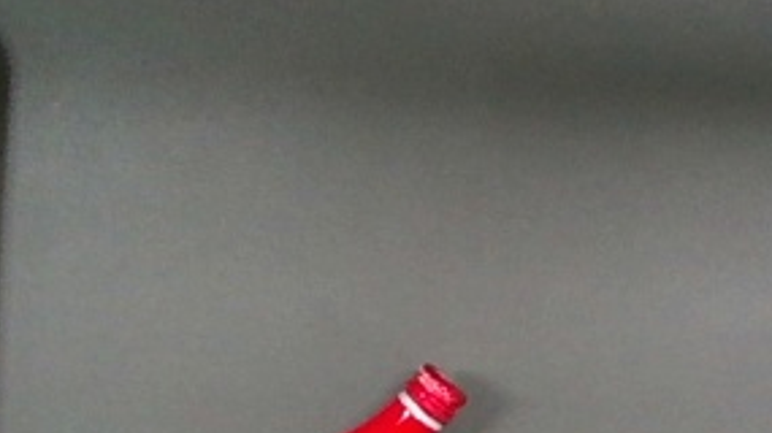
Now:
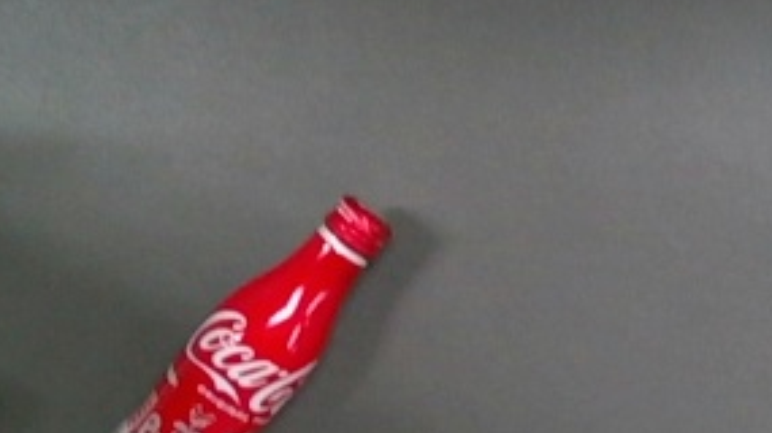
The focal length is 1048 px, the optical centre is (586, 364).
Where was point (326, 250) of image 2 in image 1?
[405, 416]
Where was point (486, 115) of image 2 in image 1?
[554, 289]
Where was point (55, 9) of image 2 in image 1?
[142, 174]
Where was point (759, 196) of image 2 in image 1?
out of view
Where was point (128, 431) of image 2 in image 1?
out of view
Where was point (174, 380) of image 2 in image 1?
out of view
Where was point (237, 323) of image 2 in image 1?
out of view
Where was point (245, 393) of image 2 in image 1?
out of view
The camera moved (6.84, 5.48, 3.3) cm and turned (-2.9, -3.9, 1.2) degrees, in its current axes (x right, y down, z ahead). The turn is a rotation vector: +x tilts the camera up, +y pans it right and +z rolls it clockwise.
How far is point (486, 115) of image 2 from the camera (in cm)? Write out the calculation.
Match in image 1: (554, 289)
Lens distortion: small
Corrected for the turn = (554, 289) rotated by (2.9, 3.9, -1.2) degrees = (623, 235)
Disparity in x = 623 - 486 = 137 px
Pixels from centre = 623 - 586 = 37 px
Depth = (focal length * move right - pixels from centre * move ahead) / disparity = (1048 * 6.84 - 37 * 3.3) / 137 = (7168.32 - 122.1) / 137 = 7046.22 / 137 = 51.4 cm
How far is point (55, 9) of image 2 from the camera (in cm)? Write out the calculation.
Match in image 1: (142, 174)
Lens distortion: small
Corrected for the turn = (142, 174) rotated by (2.9, 3.9, -1.2) degrees = (216, 133)
Disparity in x = 216 - 55 = 161 px
Pixels from centre = 216 - 586 = -370 px
Depth = (focal length * move right - pixels from centre * move ahead) / disparity = (1048 * 6.84 - (-370) * 3.3) / 161 = (7168.32 - (-1221)) / 161 = 8389.32 / 161 = 52.1 cm
